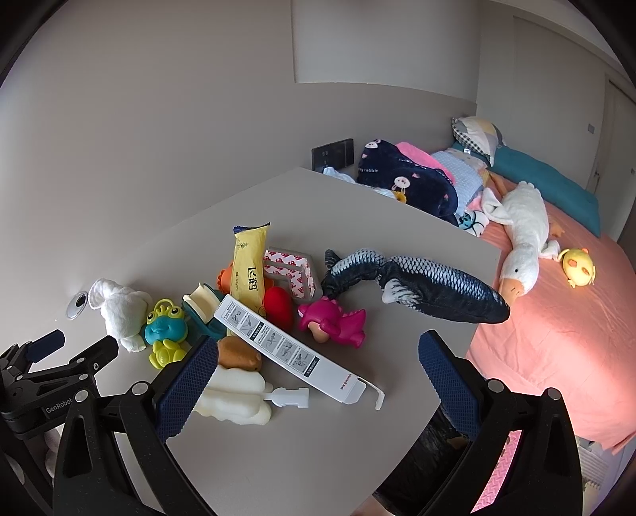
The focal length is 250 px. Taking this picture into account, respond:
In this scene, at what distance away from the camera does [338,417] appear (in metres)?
0.183

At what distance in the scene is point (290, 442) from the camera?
0.549 ft

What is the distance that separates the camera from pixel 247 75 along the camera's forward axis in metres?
0.354

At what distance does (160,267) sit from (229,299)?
7.99 inches

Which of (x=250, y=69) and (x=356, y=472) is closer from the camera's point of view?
(x=356, y=472)

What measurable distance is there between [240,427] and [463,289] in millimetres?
250

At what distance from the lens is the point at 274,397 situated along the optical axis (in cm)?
17.9

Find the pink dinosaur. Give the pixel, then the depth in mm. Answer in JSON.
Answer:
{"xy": [334, 322], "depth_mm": 219}

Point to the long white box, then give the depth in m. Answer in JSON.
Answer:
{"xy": [296, 351], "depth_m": 0.193}

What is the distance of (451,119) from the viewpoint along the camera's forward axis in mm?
1295

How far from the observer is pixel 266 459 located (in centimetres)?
15.5

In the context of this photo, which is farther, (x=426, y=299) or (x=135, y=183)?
(x=135, y=183)

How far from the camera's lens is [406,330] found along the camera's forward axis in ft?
0.803

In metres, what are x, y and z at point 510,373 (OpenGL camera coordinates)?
(0.761, -0.420, -0.670)

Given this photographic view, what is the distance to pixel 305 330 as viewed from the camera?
0.250 meters

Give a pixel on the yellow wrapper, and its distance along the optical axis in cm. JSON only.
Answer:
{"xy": [250, 268], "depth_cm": 25.1}

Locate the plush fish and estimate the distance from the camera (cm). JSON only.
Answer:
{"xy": [421, 286], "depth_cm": 21.2}

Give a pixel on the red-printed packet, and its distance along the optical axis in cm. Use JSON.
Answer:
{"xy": [292, 272], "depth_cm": 28.1}

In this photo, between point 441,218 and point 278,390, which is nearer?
point 278,390

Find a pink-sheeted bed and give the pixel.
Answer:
(557, 317)

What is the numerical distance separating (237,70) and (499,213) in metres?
1.035

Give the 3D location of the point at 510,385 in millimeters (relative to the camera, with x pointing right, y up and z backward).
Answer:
(802, -495, -688)

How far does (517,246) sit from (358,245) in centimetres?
72.7
